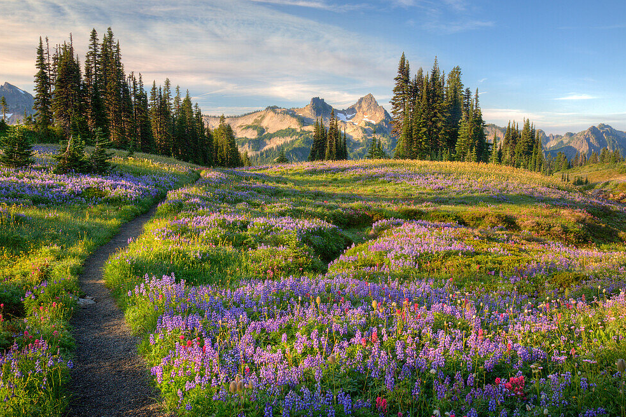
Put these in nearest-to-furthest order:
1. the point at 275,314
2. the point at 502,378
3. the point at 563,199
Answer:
the point at 502,378 → the point at 275,314 → the point at 563,199

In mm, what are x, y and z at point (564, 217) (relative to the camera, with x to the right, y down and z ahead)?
(13778, 456, 17693)

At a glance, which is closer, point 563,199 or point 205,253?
point 205,253

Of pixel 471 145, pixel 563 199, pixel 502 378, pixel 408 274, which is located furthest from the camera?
pixel 471 145

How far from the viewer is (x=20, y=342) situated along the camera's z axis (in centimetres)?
523

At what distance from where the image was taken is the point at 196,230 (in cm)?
1231

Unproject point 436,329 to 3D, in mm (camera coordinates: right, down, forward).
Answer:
(2093, 2055, 5532)

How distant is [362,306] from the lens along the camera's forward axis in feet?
20.6

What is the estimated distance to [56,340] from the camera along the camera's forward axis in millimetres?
5594

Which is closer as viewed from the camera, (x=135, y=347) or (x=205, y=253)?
(x=135, y=347)

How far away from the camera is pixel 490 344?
4.75 metres

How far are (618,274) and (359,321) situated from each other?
7.06 meters

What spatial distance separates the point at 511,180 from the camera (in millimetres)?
30938

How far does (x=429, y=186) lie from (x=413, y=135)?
40216 mm

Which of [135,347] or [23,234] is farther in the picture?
[23,234]

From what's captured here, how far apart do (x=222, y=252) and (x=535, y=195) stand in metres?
24.3

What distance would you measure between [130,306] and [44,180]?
1558 centimetres

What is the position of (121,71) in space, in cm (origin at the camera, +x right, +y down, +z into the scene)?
(-3691, -2651, 6115)

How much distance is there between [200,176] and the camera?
33820mm

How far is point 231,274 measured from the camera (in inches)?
354

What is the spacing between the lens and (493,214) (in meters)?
17.8

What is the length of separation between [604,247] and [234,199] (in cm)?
1886

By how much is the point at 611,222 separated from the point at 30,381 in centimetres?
2878
